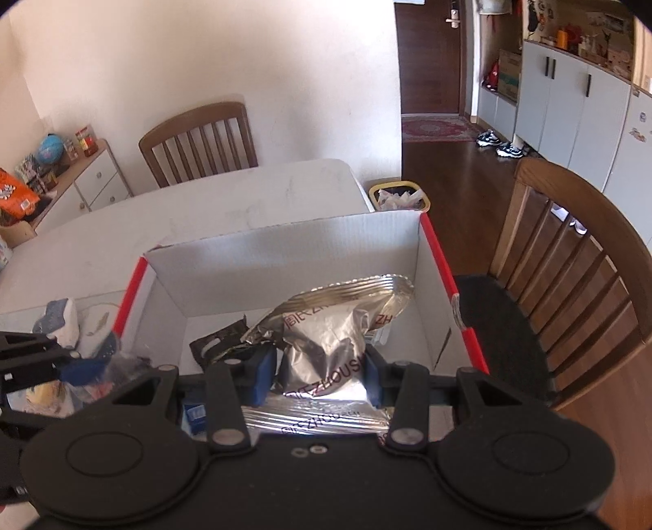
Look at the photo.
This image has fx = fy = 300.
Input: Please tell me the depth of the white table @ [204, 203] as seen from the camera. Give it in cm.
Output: 52
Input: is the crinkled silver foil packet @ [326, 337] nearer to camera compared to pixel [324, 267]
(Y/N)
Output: Y
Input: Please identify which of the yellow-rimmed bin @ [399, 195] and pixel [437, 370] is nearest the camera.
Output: pixel [437, 370]
